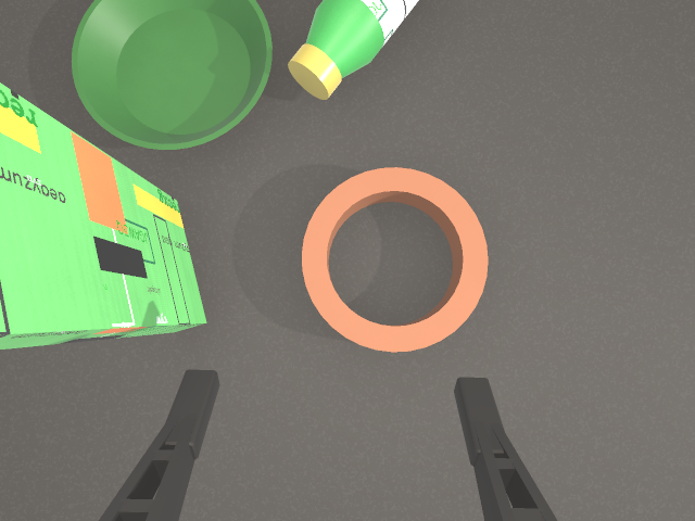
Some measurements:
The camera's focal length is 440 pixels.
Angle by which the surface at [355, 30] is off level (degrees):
36°
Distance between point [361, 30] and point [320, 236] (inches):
4.6 inches
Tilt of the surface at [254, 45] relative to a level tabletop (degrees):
53°
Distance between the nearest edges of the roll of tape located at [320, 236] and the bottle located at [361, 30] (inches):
2.0 inches
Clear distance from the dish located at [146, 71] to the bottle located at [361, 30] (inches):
0.4 inches
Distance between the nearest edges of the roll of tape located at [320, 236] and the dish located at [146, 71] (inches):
2.7 inches
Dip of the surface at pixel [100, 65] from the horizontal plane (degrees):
53°
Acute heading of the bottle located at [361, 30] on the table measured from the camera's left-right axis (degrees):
54°
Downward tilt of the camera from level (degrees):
83°
